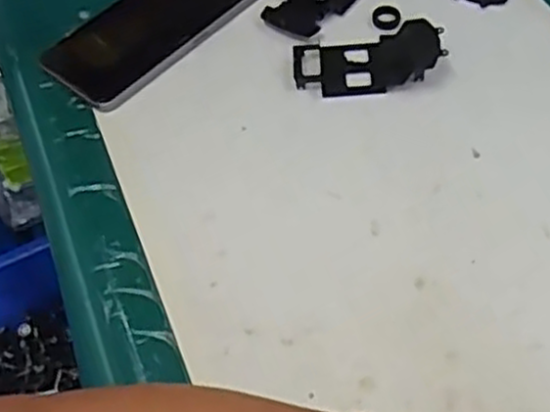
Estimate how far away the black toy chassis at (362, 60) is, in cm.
50.0
